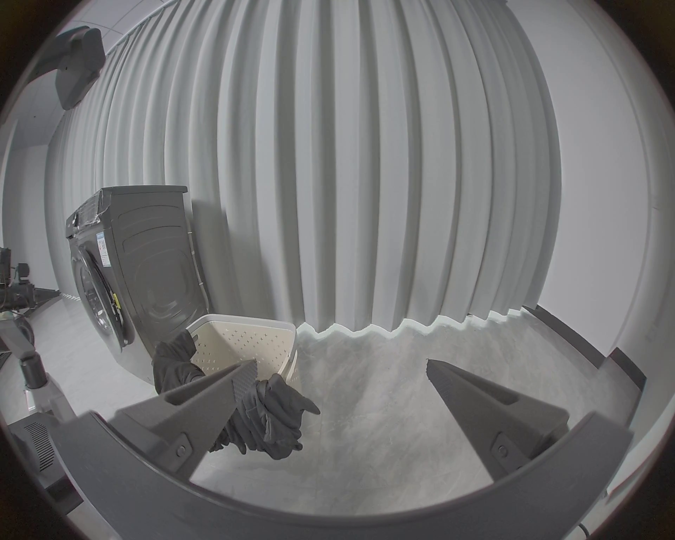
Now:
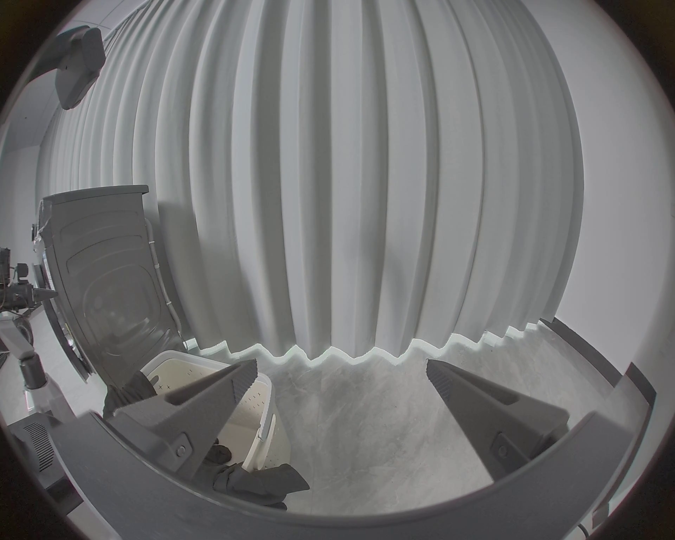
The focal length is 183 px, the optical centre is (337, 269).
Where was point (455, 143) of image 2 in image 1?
[434, 155]
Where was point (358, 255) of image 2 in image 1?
[357, 244]
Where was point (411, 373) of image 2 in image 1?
[402, 344]
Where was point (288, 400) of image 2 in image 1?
[299, 364]
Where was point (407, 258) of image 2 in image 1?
[395, 247]
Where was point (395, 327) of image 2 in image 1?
[387, 304]
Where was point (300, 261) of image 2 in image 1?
[311, 249]
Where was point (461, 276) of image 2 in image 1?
[441, 263]
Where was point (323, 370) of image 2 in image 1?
[328, 342]
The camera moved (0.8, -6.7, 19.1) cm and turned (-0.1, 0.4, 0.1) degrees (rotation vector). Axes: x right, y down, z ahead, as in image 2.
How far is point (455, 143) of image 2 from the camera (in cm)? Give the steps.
In image 1: (434, 155)
Lens distortion: too large to triangulate
Depth ≈ 53.9 cm
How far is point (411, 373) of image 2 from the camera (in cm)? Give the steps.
In image 1: (402, 344)
Lens distortion: too large to triangulate
Depth ≈ 72.3 cm
